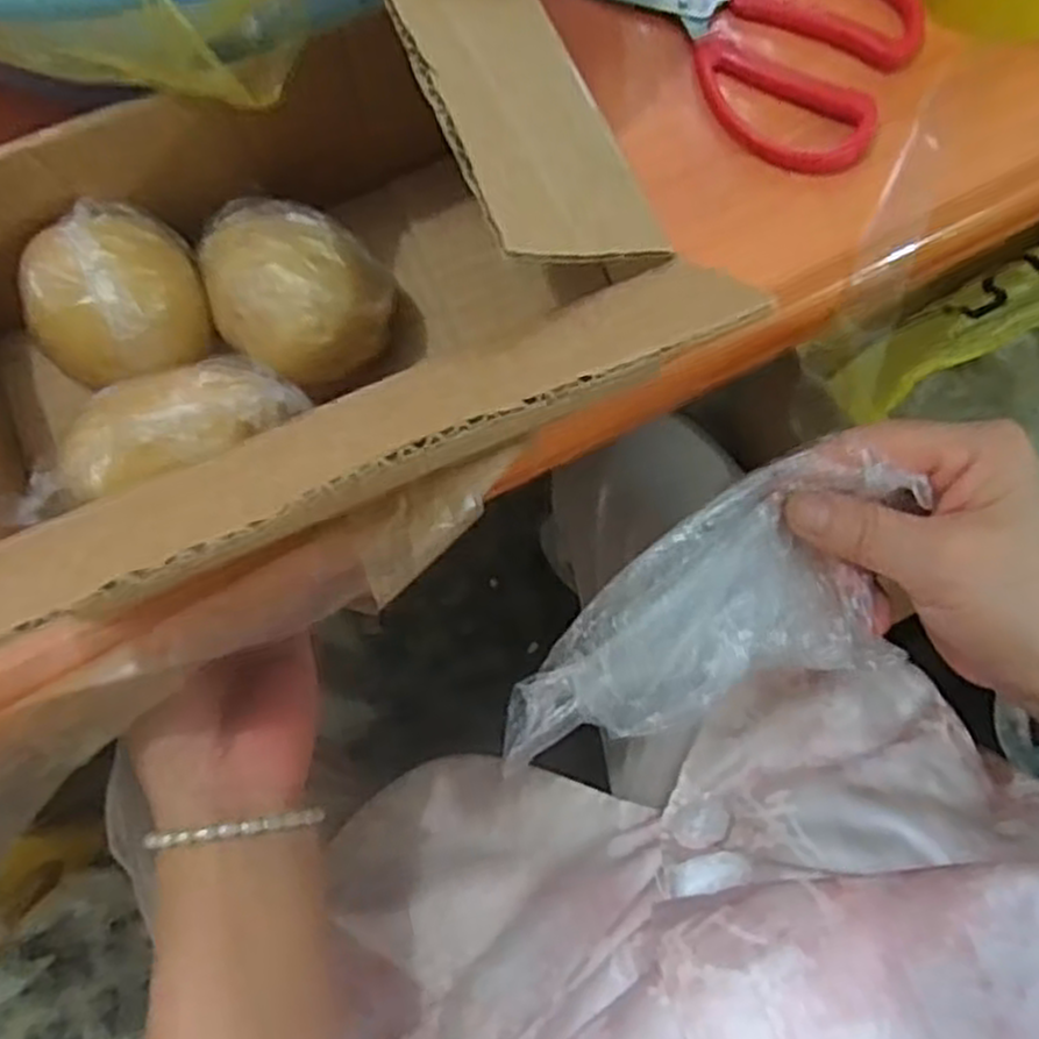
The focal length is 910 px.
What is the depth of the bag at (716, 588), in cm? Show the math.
Edges: (522, 682), (931, 507)
Real size ≈ 13.9 cm
Size in the image = √((931 − 522)² + (682 − 507)²) = 445 px
Distance from the camera = focal length × real size / size in the image = 910 × 13.9 / 445 = 28.4 cm
